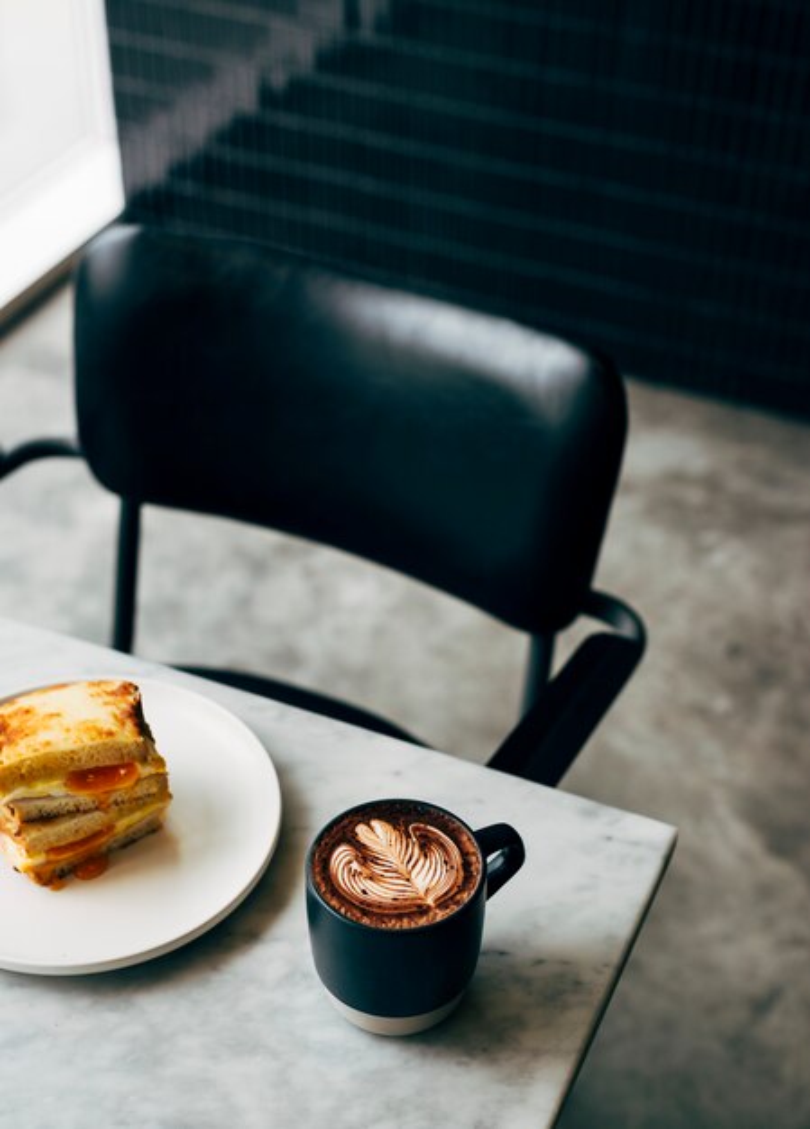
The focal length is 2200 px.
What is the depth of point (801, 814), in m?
2.094
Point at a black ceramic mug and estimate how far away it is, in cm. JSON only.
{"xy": [403, 909], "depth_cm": 109.9}
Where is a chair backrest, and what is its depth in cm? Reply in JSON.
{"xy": [347, 417], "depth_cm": 153.6}
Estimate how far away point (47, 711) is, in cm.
120.1
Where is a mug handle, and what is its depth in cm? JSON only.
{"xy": [500, 853], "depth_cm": 113.5}
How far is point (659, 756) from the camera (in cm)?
216.1
